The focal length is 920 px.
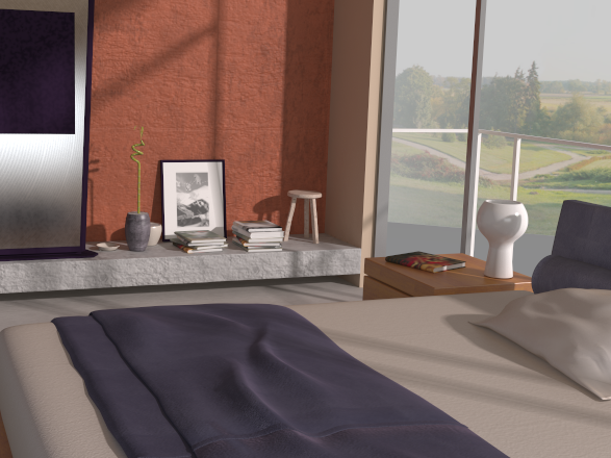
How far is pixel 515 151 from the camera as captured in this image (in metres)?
6.17

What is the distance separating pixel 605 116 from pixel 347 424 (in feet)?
68.6

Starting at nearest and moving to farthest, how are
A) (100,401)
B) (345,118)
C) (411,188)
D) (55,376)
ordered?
(100,401) → (55,376) → (345,118) → (411,188)

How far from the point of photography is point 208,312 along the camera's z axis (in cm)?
330

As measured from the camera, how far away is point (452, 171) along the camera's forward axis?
23.0m

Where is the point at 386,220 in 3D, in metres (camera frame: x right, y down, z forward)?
(0.55, -0.06, 6.32)

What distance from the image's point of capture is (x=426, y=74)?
22.7 metres

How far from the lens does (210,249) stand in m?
5.96

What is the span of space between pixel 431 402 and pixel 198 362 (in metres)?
0.68

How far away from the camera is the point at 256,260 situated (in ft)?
19.7

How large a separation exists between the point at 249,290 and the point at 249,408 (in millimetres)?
3793

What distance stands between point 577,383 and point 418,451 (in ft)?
2.71

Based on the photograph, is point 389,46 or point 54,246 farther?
point 389,46

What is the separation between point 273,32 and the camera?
6.39 metres

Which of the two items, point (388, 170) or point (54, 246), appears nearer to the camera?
point (54, 246)

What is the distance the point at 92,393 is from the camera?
2493 mm

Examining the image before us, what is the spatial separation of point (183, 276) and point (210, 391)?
133 inches

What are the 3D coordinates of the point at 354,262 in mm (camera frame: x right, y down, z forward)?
(328, 227, 6307)

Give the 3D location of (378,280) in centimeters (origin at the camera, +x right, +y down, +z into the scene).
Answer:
(35, 24, 446)

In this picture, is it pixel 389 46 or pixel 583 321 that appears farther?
pixel 389 46

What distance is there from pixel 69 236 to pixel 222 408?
344cm

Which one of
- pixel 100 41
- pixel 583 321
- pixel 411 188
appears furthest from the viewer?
pixel 411 188

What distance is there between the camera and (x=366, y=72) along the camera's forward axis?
20.2 feet
